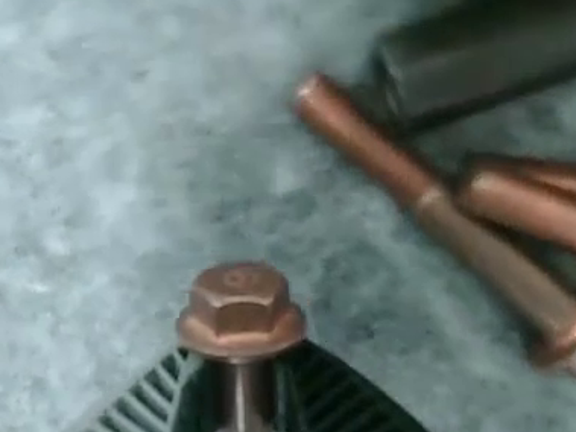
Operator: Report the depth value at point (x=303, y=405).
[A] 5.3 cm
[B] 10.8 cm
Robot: [B]
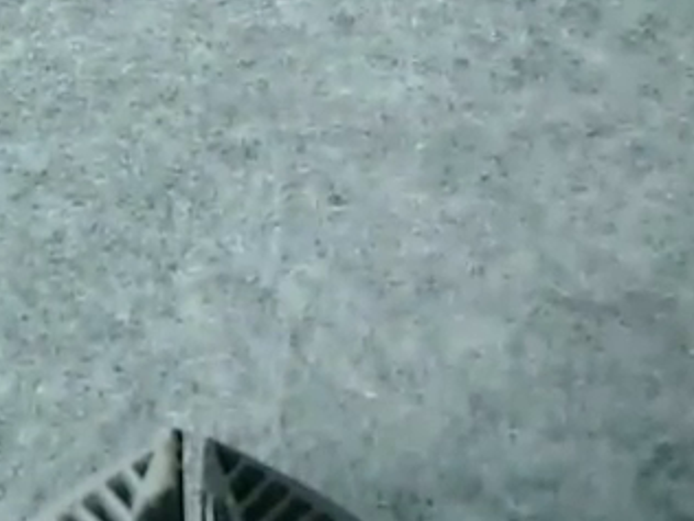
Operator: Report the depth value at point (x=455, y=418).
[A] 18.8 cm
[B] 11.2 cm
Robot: [A]
